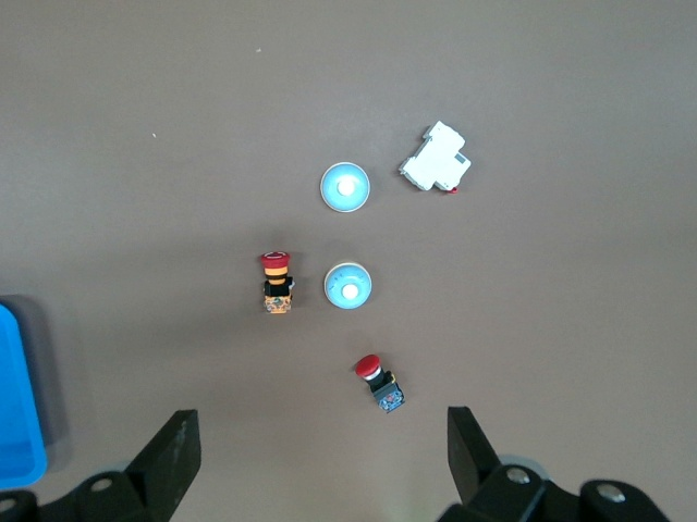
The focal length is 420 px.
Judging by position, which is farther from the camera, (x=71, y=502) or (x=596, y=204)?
(x=596, y=204)

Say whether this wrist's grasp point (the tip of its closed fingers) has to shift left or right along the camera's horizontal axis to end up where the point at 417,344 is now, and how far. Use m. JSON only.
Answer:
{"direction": "right", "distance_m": 0.106}

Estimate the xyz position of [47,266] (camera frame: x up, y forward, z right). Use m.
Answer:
(-0.006, 0.545, -0.397)

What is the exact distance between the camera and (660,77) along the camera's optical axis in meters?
0.552

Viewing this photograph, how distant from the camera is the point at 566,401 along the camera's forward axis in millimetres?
639

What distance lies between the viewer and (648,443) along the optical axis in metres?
0.664

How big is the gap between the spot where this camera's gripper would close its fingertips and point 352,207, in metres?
0.395

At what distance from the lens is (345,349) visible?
0.598m

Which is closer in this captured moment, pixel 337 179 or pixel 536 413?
pixel 337 179

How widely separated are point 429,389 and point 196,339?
34.0cm

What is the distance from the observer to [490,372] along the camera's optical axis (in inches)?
24.41

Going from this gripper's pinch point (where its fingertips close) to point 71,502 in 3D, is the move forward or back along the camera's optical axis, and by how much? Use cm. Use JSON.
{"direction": "back", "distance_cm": 6.4}

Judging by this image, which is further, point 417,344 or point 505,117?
point 417,344

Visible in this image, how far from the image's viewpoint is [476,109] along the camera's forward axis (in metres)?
0.546

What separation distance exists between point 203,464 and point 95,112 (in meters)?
0.504

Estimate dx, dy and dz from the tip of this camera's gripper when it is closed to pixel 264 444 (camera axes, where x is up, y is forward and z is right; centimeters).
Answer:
(-20.8, 45.3, -11.7)

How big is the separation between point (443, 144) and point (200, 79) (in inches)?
12.19

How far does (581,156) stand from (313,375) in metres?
0.478

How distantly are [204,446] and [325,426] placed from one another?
7.01 inches

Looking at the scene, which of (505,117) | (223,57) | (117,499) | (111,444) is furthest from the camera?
(111,444)

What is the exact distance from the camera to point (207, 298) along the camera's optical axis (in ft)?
1.868

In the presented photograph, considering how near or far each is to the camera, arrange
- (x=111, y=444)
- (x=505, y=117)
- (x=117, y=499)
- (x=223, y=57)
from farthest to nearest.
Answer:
1. (x=111, y=444)
2. (x=505, y=117)
3. (x=223, y=57)
4. (x=117, y=499)

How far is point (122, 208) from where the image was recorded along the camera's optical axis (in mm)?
539

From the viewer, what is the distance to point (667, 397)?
650mm

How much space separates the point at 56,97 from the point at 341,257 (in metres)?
0.402

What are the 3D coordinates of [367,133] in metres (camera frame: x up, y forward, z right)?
(0.167, 0.543, 0.021)

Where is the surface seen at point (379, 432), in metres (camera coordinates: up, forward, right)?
(-0.253, 0.626, 0.043)
